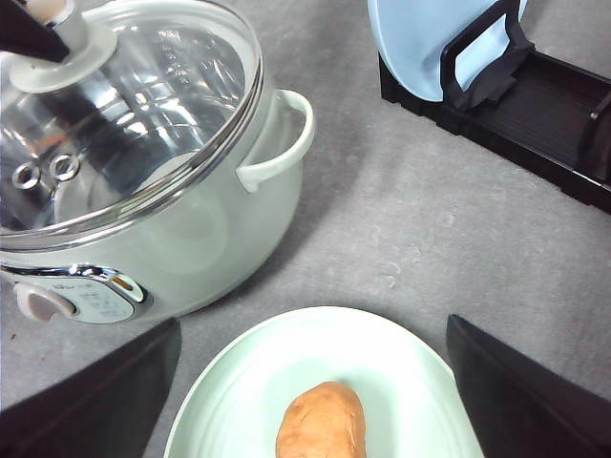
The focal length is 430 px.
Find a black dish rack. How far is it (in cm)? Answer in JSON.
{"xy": [536, 109], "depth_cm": 39.3}
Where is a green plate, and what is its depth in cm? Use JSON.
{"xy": [232, 410], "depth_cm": 30.3}
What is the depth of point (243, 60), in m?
0.304
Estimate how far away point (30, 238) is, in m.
0.251
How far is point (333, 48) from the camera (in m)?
0.503
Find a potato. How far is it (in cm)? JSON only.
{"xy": [323, 424], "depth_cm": 23.9}
